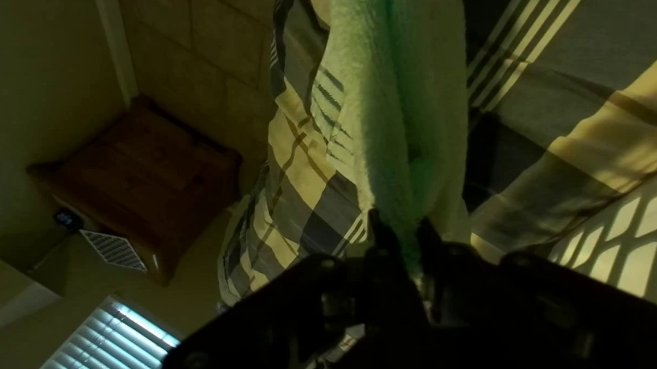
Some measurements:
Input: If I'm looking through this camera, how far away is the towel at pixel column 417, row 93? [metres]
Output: It's roughly 0.153 metres from the lens.
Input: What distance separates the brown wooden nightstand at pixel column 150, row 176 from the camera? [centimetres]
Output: Around 200.6 centimetres.
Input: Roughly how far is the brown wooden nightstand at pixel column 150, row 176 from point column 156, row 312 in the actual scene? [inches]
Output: Roughly 29.9 inches in a straight line.
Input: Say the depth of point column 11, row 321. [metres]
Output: Point column 11, row 321 sits about 1.968 metres away.
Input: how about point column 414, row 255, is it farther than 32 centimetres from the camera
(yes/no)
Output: No
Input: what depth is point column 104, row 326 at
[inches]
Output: Maybe 82.9 inches.
